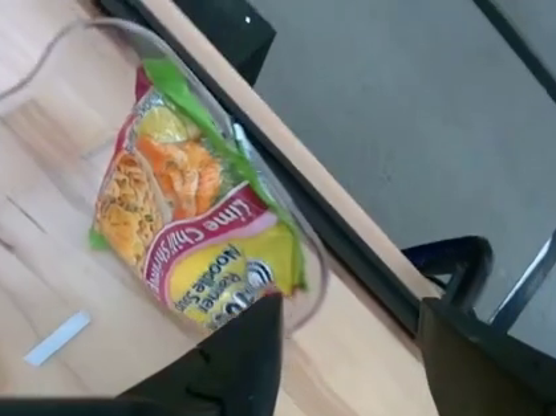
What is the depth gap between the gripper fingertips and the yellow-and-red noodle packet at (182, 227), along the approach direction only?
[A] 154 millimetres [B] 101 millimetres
[B]
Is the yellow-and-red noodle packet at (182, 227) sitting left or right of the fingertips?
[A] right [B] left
[B]
